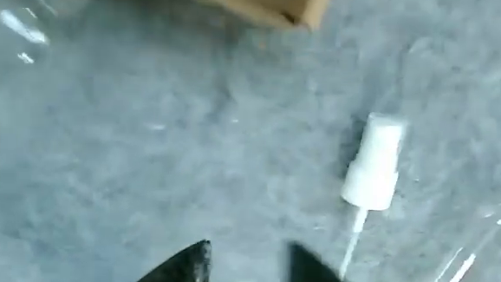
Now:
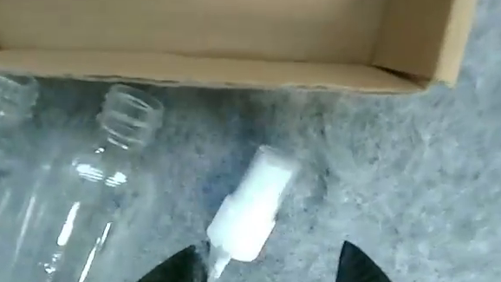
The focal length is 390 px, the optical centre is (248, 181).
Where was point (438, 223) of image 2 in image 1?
[310, 164]
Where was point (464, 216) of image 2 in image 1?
[330, 164]
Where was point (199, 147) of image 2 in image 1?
[121, 39]
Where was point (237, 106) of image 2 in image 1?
[162, 11]
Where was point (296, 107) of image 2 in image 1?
[212, 27]
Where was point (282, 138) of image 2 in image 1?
[195, 53]
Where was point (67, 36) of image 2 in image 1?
out of view
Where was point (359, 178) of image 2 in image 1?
[253, 107]
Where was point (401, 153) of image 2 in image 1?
[291, 95]
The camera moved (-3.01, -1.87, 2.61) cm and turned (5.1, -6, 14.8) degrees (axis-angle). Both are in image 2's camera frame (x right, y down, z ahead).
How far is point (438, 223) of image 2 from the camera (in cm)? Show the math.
Match in image 1: (310, 164)
Lens distortion: small
With the camera's turn undone = (310, 164) rotated by (-5.1, 6, -14.8) degrees = (350, 177)
Disparity in x = 350 - 438 = -88 px
Pixels from centre = 350 - 248 = 102 px
Depth = (focal length * move right - pixels from centre * move ahead) / disparity = (390 * (-3.01) - 102 * 2.61) / (-88) = (-1173.9 - 266.22) / (-88) = -1440.12 / (-88) = 16.4 cm
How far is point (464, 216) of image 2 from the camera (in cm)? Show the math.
Match in image 1: (330, 164)
Lens distortion: small
With the camera's turn undone = (330, 164) rotated by (-5.1, 6, -14.8) degrees = (370, 172)
Disparity in x = 370 - 464 = -94 px
Pixels from centre = 370 - 248 = 122 px
Depth = (focal length * move right - pixels from centre * move ahead) / disparity = (390 * (-3.01) - 122 * 2.61) / (-94) = (-1173.9 - 318.42) / (-94) = -1492.32 / (-94) = 15.9 cm
